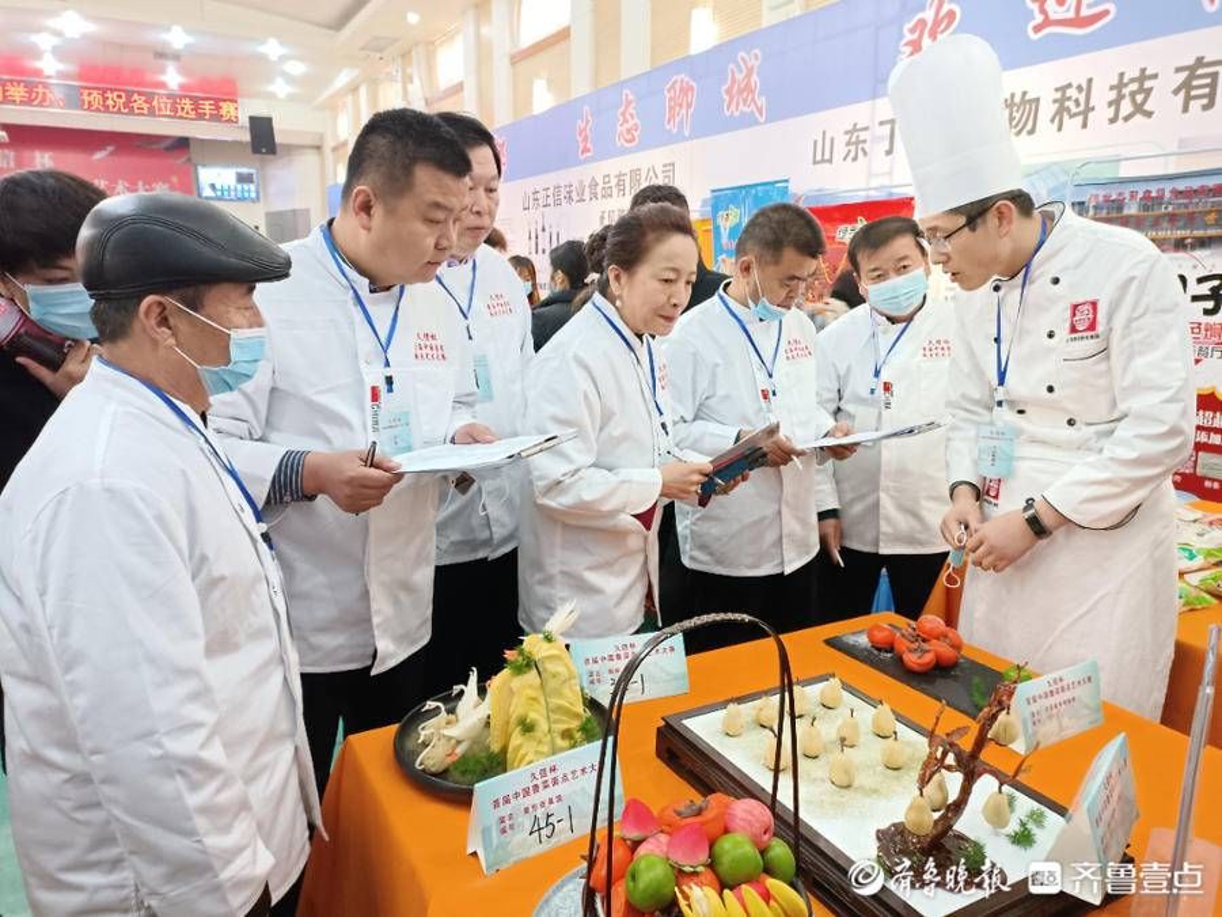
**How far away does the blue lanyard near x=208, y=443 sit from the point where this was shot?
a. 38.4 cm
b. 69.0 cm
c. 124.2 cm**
c. 124.2 cm

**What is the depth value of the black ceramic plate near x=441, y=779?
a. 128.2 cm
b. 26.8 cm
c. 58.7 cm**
a. 128.2 cm

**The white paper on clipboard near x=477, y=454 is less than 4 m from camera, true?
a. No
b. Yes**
b. Yes

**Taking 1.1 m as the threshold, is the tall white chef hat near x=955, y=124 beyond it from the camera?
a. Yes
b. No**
a. Yes

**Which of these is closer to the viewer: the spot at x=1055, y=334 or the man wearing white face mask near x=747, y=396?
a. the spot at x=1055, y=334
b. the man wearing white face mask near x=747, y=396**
a. the spot at x=1055, y=334

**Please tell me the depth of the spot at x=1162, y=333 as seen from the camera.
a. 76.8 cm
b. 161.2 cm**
b. 161.2 cm

